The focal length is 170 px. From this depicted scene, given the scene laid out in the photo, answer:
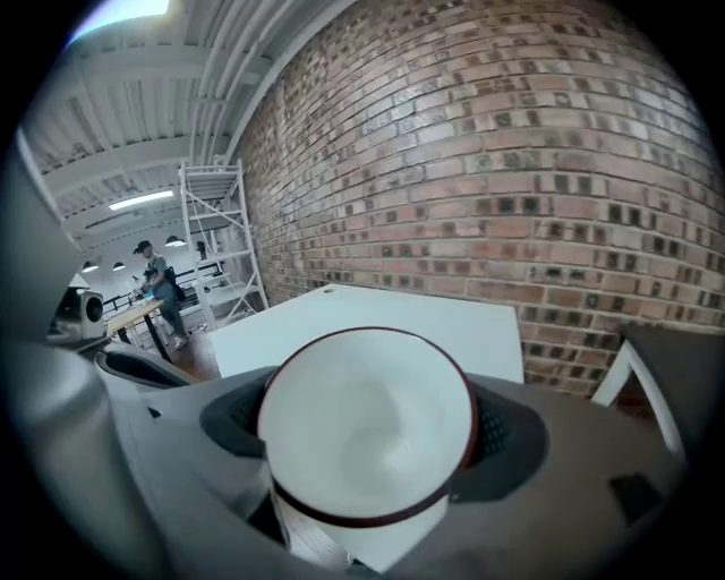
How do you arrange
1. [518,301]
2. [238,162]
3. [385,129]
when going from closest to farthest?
[518,301] → [385,129] → [238,162]

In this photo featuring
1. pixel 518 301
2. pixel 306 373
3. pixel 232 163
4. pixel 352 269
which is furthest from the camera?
pixel 232 163

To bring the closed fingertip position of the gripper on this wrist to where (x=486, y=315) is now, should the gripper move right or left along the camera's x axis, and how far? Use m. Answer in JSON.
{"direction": "right", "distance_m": 0.340}

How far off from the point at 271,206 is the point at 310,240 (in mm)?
572

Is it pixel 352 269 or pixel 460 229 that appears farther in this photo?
pixel 352 269

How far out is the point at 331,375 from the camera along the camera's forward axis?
9.4cm

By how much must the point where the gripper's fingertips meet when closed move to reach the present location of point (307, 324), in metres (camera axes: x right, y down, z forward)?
(-0.166, 0.063, 0.391)

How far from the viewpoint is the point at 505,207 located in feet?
1.163

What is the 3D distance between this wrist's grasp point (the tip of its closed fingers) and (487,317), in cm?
44.5

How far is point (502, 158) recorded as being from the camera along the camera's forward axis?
1.020ft

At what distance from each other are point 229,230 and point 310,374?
9.590 feet

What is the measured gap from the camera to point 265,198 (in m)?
1.164

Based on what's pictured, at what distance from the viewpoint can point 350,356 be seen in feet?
0.318

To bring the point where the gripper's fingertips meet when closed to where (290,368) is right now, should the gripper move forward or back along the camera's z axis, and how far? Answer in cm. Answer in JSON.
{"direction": "back", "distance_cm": 2.6}

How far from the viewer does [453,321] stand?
1.357 ft

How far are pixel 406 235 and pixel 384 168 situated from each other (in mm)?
255

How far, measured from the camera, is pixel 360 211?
659 millimetres

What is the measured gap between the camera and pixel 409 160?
472mm

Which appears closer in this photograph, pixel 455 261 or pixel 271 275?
pixel 455 261

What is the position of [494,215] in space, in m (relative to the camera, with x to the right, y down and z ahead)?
(0.356, -0.193, 0.381)

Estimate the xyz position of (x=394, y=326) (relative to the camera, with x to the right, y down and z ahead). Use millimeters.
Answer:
(79, 105, 432)

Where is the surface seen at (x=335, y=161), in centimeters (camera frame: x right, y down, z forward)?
(-12.6, -55.3, 65.1)

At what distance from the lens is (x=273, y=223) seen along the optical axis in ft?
3.848

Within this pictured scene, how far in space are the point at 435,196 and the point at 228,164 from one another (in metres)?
2.933

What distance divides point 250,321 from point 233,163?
2.330 meters

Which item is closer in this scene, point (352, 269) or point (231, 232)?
point (352, 269)

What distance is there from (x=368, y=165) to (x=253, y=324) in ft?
2.344
